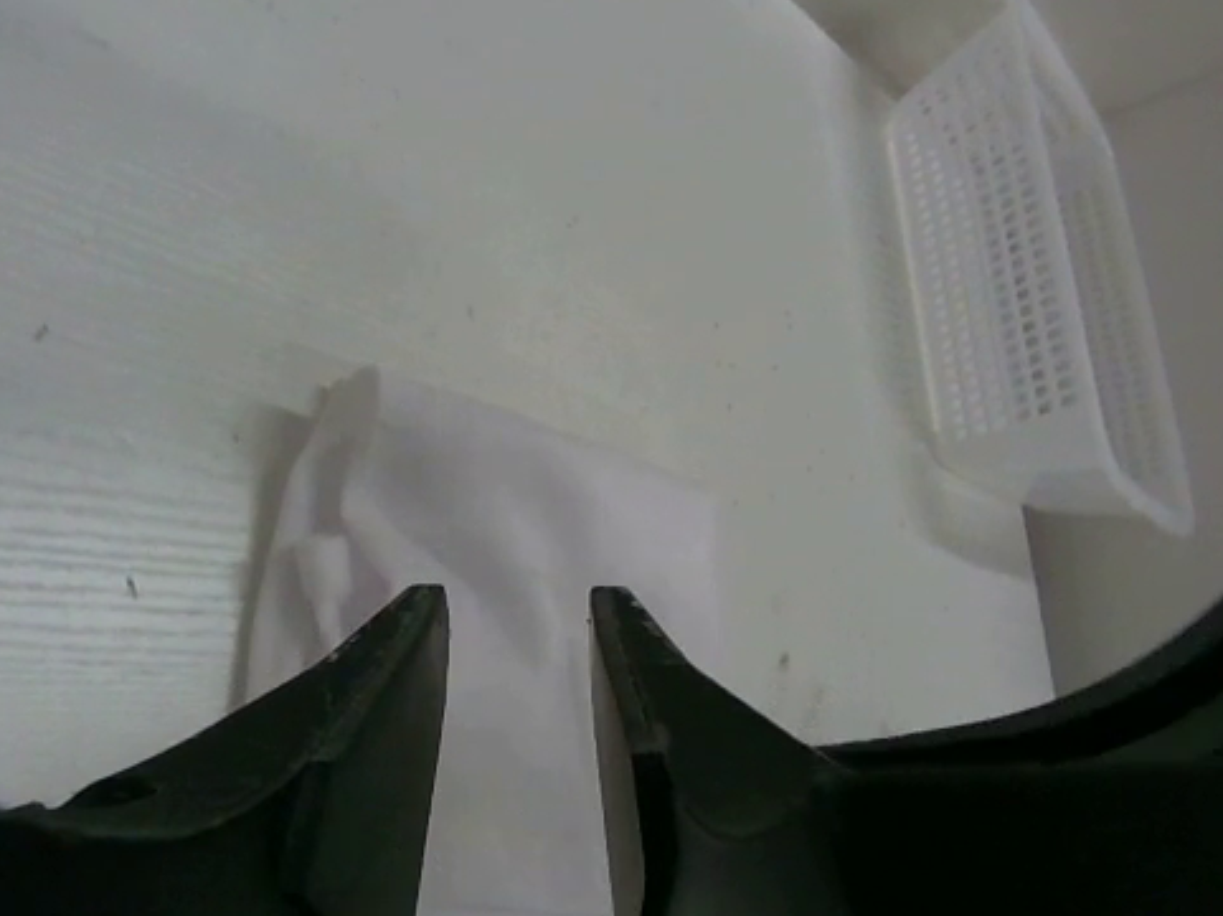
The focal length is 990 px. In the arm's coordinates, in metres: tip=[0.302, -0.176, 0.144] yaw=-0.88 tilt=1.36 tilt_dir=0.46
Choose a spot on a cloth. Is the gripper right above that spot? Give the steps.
Cloth: pixel (419, 483)
Going straight down, the gripper lands at: (122, 710)
Gap right in the image ≈ 0.074 m
Gap up in the image ≈ 0.075 m
Image right, in the arm's axes = (cos(yaw), sin(yaw)) = (cos(-0.88), sin(-0.88)) = (0.637, -0.771)
Image up, in the arm's axes = (-sin(yaw), cos(yaw)) = (0.771, 0.637)
Move = gap right × image right + gap up × image up = 0.074 × (0.637, -0.771) + 0.075 × (0.771, 0.637) = (0.105, -0.009) m
Goal = tip + move = (0.302, -0.176) + (0.105, -0.009) = (0.407, -0.185) m
Distance to move = √(0.105² + (-0.009)²) = 0.105 m
Lined up (within 0.02 m)? 0.105 ≥ 0.02, so no
